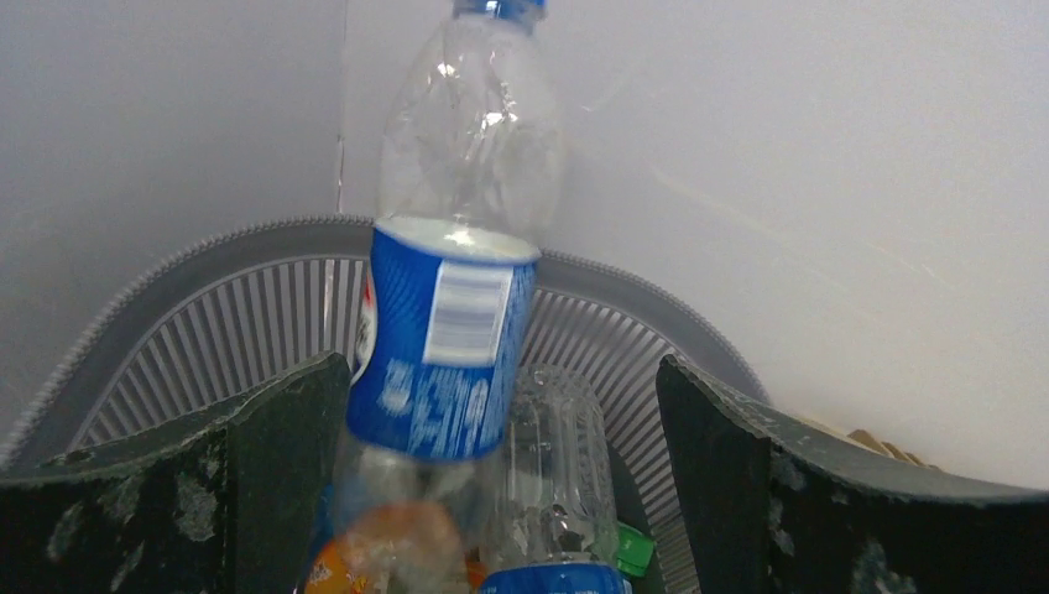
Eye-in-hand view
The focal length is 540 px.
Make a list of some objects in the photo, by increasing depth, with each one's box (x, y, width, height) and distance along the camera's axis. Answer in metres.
1. gray plastic basket: [0, 215, 767, 378], 0.203 m
2. clear plastic bottle: [480, 365, 150, 229], 0.224 m
3. green plastic object: [616, 522, 38, 56], 0.259 m

